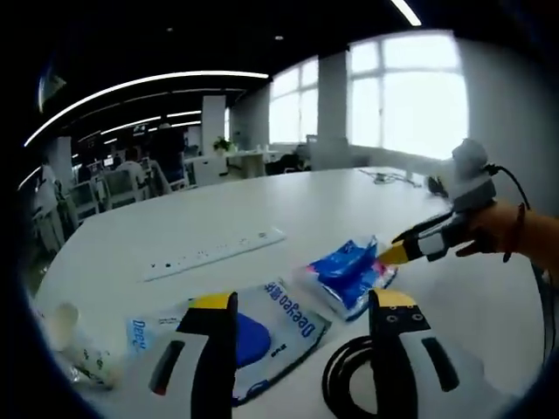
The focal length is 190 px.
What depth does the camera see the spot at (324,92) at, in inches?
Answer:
100.7 in
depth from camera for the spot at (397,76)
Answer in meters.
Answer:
1.597 m
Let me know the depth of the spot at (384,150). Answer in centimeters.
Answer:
210.8 cm
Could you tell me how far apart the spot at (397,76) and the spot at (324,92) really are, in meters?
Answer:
1.296 m
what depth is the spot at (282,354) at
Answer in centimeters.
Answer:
13.7 cm
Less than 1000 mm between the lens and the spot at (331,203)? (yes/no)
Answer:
yes
